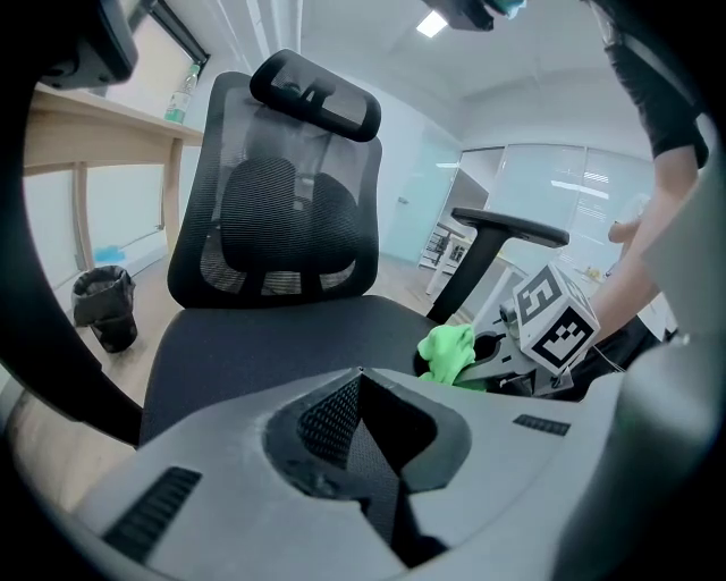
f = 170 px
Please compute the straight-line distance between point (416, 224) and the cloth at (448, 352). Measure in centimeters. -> 306.1 centimeters
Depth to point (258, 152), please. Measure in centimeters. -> 27.0 centimeters
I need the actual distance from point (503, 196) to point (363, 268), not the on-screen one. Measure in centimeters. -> 255.2 centimeters
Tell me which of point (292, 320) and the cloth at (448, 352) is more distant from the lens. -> point (292, 320)
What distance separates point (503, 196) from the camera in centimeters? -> 173.2 centimeters
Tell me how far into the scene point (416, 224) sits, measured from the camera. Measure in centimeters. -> 286.0 centimeters
